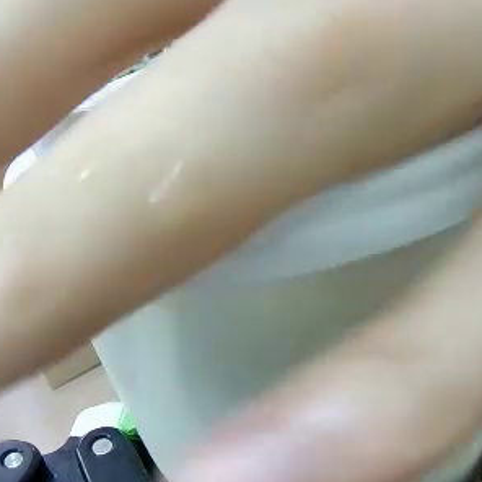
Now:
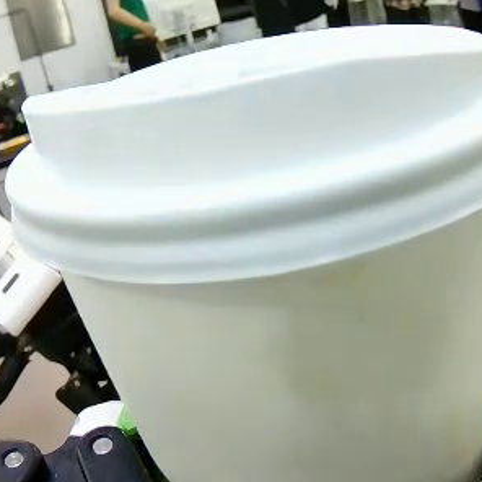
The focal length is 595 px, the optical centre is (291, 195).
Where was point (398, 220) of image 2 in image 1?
moved
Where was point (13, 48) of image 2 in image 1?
out of view
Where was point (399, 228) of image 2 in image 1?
moved
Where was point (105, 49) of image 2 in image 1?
hidden
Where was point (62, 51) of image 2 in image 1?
hidden
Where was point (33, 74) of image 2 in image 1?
out of view
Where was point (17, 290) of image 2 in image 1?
out of view
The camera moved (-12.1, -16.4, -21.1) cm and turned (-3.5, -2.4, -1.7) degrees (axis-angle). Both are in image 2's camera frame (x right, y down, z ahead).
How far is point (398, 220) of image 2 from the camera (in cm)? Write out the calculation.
Match in image 1: it moved, so can't triangulate
Depth by eye ~ 6.5 cm
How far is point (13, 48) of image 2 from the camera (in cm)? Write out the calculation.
Match in image 1: out of view, so can't triangulate
Depth by eye ~ 545.9 cm
